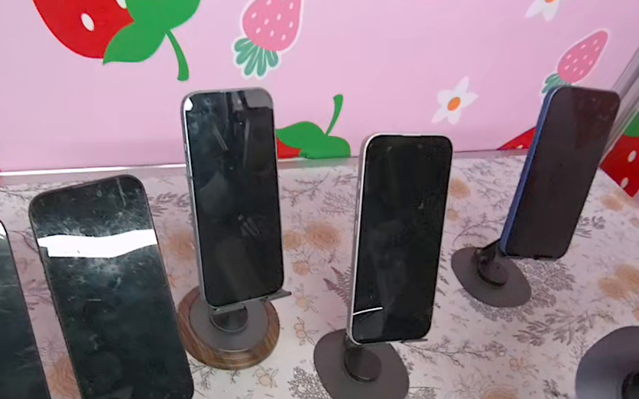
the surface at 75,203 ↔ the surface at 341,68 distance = 41.9 cm.
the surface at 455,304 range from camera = 54.2 cm.
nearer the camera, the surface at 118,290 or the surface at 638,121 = The surface at 118,290.
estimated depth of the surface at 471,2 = 67.4 cm.
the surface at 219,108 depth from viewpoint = 37.3 cm.
